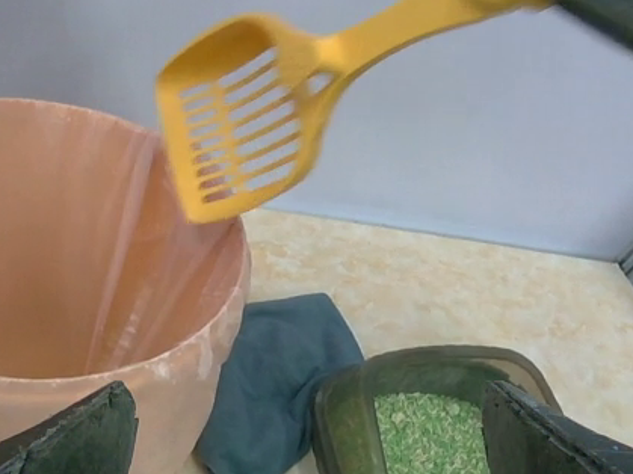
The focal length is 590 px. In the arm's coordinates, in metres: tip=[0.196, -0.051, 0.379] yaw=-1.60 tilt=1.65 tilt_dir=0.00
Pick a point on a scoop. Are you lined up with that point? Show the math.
Scoop: at (218, 123)
Spot straight below the gripper: below the image
Error right in the image ≈ -0.039 m
Error up in the image ≈ 0.233 m
Image right, in the arm's axes = (cos(yaw), sin(yaw)) = (cos(-1.60), sin(-1.60)) = (-0.029, -1.000)
Image up, in the arm's axes = (-sin(yaw), cos(yaw)) = (1.000, -0.029)
Move = error right · image right + error up · image up = -0.039 · (-0.029, -1.000) + 0.233 · (1.000, -0.029) = (0.234, 0.032) m
New position = tip + move = (0.196, -0.051) + (0.234, 0.032) = (0.430, -0.019) m
Distance to move = √(0.234² + 0.032²) = 0.236 m
Lined up (within 0.02 m)? 0.236 ≥ 0.02, so no
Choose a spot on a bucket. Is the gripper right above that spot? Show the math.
Bucket: at (11, 263)
Spot straight below the gripper: below the image
Error right in the image ≈ -0.162 m
Error up in the image ≈ 0.236 m
Image right, in the arm's axes = (cos(yaw), sin(yaw)) = (cos(-1.60), sin(-1.60)) = (-0.029, -1.000)
Image up, in the arm's axes = (-sin(yaw), cos(yaw)) = (1.000, -0.029)
Move = error right · image right + error up · image up = -0.162 · (-0.029, -1.000) + 0.236 · (1.000, -0.029) = (0.241, 0.155) m
New position = tip + move = (0.196, -0.051) + (0.241, 0.155) = (0.437, 0.104) m
Distance to move = √(0.241² + 0.155²) = 0.287 m
Lined up (within 0.02 m)? 0.287 ≥ 0.02, so no
